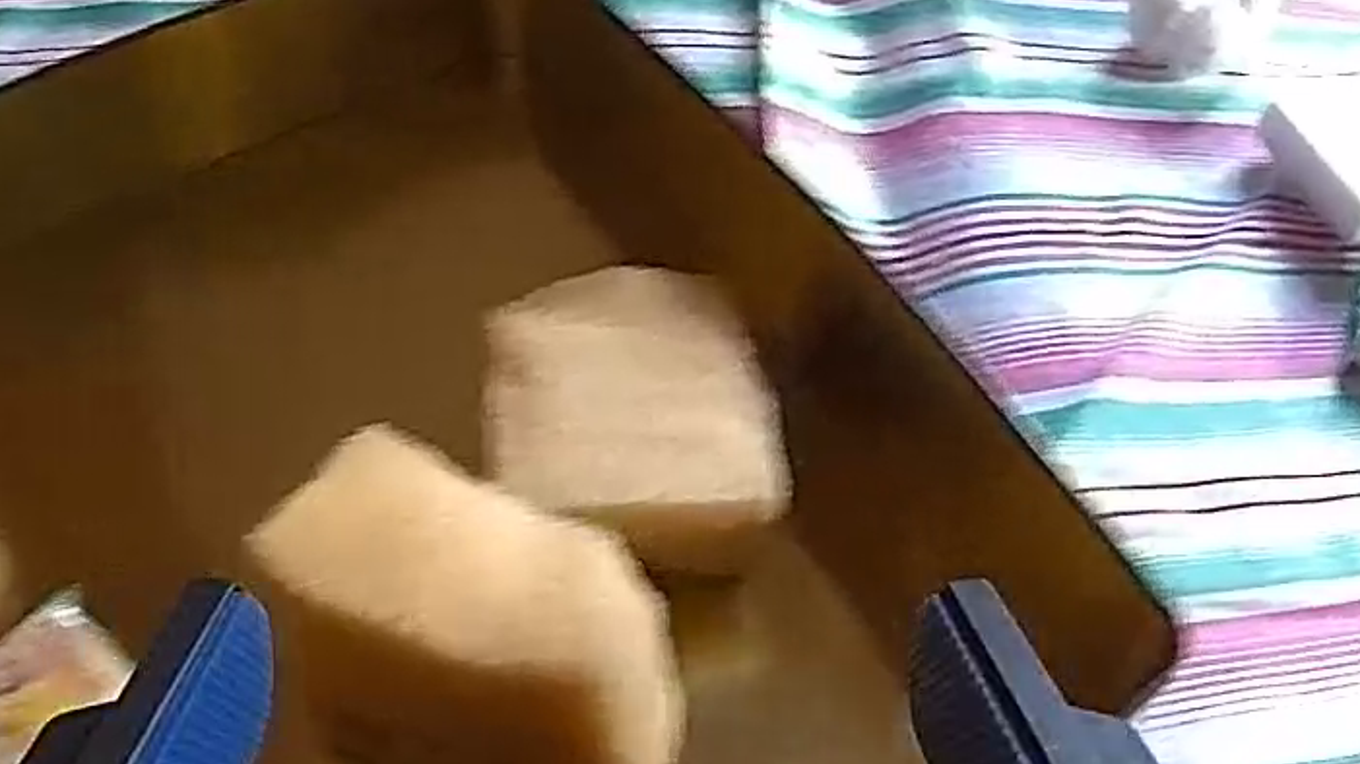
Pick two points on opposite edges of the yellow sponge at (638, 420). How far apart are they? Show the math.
Real size ≈ 5.8 cm
Opposite edges: (484, 420), (777, 420)
Size in the image = 777 − 484 = 293 px
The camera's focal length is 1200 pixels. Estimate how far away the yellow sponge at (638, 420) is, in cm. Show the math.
Depth = focal length × real size / size in the image = 1200 × 5.8 / 293 = 23.8 cm
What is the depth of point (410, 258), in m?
0.321
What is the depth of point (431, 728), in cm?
19.3
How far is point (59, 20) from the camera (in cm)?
41.7
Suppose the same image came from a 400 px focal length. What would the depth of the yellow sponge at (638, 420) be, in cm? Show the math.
Depth = focal length × real size / size in the image = 400 × 5.8 / 293 = 7.9 cm
